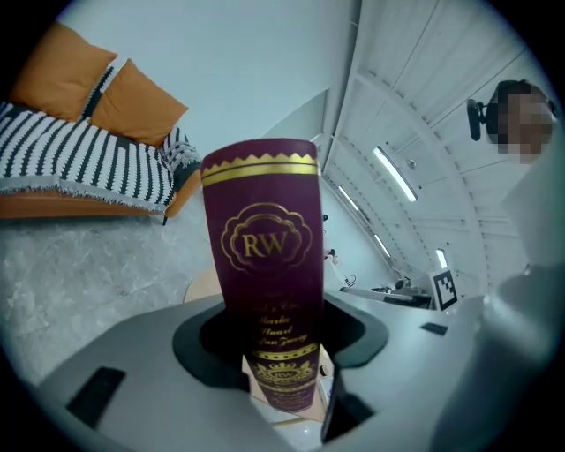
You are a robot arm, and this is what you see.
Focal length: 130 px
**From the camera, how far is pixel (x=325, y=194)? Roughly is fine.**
17 feet

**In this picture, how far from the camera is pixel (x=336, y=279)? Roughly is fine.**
8 feet

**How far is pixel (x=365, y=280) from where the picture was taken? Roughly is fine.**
16 feet

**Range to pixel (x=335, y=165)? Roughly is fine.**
14 feet

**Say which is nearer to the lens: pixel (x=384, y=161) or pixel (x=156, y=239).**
Pixel (x=156, y=239)

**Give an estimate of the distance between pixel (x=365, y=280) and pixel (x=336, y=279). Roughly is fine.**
12 feet

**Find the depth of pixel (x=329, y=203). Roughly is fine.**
17 feet

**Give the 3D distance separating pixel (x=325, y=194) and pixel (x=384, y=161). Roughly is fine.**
11 feet

